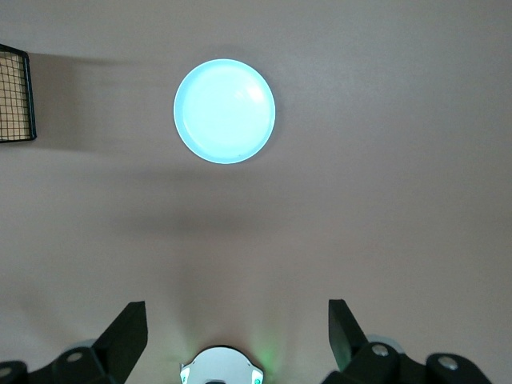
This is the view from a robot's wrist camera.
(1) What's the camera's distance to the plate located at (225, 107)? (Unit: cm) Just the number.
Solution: 56.7
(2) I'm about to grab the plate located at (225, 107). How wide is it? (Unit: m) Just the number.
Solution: 0.182
